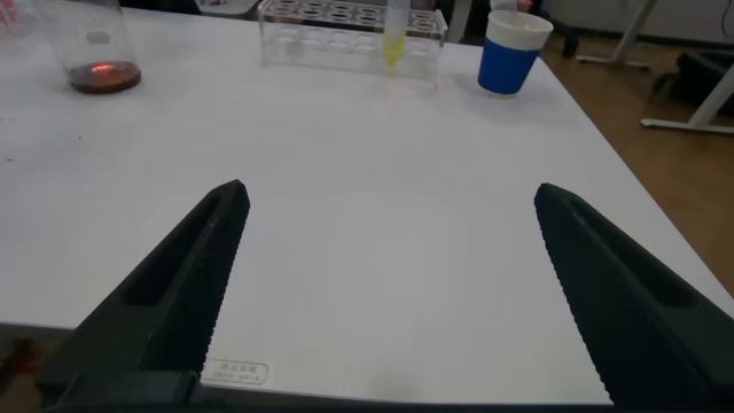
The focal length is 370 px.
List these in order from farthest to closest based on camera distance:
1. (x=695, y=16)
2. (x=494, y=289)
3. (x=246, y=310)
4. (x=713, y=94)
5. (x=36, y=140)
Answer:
1. (x=695, y=16)
2. (x=713, y=94)
3. (x=36, y=140)
4. (x=494, y=289)
5. (x=246, y=310)

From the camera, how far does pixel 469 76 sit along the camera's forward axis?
1.776 feet

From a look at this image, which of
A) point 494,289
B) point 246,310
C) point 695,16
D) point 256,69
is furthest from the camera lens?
point 695,16

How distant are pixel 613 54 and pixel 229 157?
3456 millimetres

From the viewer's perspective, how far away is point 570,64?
2.611 metres

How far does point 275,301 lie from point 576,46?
3.127 m

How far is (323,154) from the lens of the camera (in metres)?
0.372

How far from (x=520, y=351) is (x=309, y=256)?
0.515 ft

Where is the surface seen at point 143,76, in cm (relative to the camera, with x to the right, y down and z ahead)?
(-27.2, -16.5, 45.4)

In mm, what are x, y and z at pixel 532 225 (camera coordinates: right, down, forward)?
(147, 13, 324)

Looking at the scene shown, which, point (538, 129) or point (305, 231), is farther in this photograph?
point (538, 129)

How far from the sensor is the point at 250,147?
36.9 cm

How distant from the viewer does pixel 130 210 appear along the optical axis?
0.962 ft

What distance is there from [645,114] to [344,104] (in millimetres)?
2441

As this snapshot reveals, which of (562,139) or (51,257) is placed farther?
(562,139)

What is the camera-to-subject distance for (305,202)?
319mm

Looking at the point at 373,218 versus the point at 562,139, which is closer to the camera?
the point at 373,218

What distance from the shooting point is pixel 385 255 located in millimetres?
285

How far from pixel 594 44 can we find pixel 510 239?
3.514 meters

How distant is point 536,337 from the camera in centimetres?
24.5

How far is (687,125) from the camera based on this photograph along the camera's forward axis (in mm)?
2017

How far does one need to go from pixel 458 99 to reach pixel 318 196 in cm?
26.3

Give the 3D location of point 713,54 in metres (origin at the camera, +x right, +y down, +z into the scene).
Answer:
(2.205, -0.984, 2.327)
